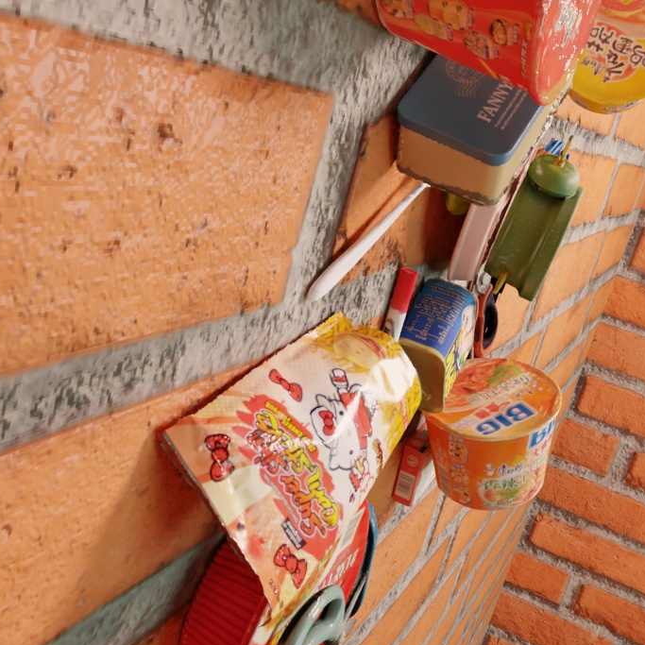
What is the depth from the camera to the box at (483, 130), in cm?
62.6
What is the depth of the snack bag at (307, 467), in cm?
54.6
